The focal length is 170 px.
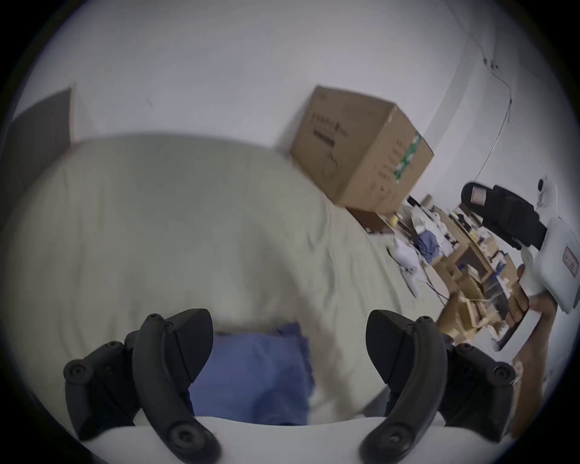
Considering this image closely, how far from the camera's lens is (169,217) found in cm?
32.9

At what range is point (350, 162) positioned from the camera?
2.136 feet

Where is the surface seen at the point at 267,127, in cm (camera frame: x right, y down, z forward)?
(-14.3, -64.6, 92.6)

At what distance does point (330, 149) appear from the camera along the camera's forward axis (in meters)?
0.749

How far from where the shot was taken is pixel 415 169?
73.0 cm

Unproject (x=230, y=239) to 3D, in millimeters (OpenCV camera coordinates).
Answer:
(-131, 15, 361)

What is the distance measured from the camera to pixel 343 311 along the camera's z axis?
1.101 ft

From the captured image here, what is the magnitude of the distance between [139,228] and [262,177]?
1.549 ft

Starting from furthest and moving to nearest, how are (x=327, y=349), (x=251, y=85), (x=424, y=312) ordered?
1. (x=251, y=85)
2. (x=424, y=312)
3. (x=327, y=349)

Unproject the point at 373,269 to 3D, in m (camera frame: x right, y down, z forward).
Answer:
(0.261, 0.113, 0.490)

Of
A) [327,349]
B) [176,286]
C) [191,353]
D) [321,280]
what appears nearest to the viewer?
[191,353]

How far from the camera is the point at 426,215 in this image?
2.937ft

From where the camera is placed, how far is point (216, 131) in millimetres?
823

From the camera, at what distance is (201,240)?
1.074ft

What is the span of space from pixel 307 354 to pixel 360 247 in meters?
0.410

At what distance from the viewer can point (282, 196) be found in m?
0.590

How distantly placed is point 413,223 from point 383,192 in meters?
0.323

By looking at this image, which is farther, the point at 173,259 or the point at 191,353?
the point at 173,259

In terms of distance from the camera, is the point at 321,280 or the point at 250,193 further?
the point at 250,193

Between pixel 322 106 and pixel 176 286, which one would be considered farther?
pixel 322 106

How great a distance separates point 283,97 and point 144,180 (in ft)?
2.870

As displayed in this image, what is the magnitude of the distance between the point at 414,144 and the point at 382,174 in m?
0.240

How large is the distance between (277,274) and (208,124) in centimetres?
92.3
